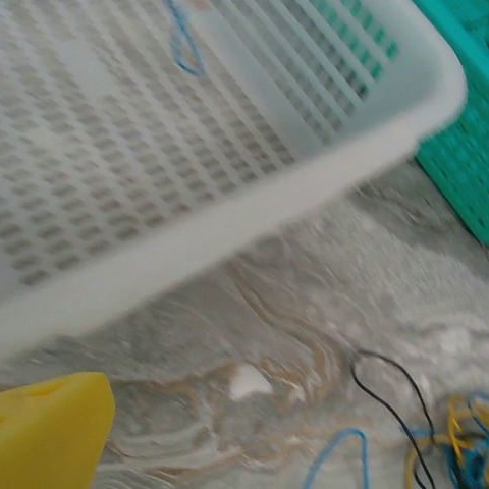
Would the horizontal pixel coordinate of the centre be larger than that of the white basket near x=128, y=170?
yes
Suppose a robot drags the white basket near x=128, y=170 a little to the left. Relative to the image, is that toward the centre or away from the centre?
away from the centre
